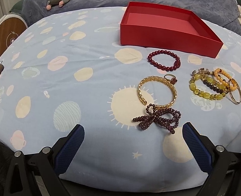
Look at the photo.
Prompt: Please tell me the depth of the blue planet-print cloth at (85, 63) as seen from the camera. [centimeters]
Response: Around 21.5 cm.

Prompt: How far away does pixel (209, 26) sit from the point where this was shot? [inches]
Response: That's 13.8 in.

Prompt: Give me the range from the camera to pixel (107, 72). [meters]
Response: 0.200 m, roughly.

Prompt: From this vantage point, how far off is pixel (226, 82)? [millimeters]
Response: That's 172 mm.

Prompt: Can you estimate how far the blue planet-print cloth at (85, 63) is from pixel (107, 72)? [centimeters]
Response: Best guess: 5.3 cm.

